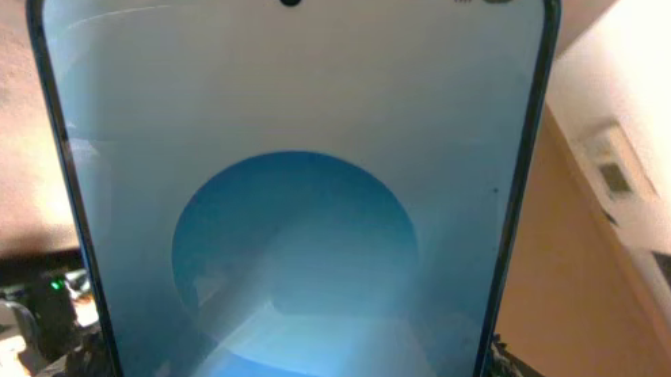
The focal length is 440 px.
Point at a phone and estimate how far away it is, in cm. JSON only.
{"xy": [296, 105], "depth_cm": 6.9}
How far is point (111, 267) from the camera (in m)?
0.08
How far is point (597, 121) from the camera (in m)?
0.72
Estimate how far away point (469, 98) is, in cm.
6.8
